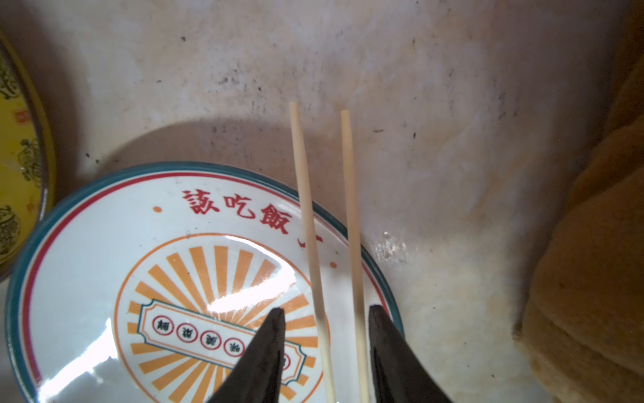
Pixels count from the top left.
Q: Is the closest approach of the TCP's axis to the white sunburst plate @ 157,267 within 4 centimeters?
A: No
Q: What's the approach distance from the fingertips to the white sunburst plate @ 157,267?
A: 0.034 meters.
